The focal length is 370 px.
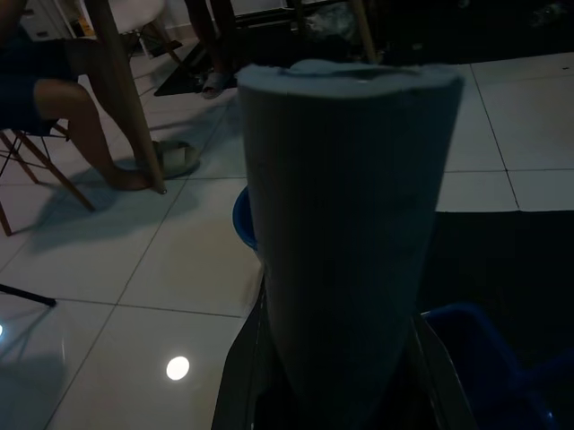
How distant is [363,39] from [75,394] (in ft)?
4.832

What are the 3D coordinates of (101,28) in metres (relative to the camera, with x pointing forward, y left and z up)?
(1.077, 0.556, 0.550)

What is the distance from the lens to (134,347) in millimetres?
916

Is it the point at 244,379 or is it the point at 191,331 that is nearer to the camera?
the point at 244,379

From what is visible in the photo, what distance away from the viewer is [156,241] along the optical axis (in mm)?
1168

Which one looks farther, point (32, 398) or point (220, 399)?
point (32, 398)

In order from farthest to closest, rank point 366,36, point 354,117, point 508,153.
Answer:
point 366,36 → point 508,153 → point 354,117

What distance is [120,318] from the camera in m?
0.982

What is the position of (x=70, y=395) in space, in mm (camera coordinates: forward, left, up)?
(865, 521, -430)

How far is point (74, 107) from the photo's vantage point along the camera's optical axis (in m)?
1.089

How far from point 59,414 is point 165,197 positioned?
0.714 m

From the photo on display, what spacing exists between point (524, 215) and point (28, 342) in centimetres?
135.3

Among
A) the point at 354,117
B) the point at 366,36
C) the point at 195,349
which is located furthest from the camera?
the point at 366,36

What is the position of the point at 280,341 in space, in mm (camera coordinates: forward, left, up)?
(66, 2, -23)

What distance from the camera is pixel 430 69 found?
0.222 ft

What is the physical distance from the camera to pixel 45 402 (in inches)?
34.07

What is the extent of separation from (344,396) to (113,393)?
3.175ft

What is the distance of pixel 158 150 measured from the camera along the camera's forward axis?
1427mm

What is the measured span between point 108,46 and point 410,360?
1.295 meters

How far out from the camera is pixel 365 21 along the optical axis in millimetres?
1374

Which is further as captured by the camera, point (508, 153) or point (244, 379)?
point (508, 153)

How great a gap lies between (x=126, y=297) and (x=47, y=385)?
0.265 metres

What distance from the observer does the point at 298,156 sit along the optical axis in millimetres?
61
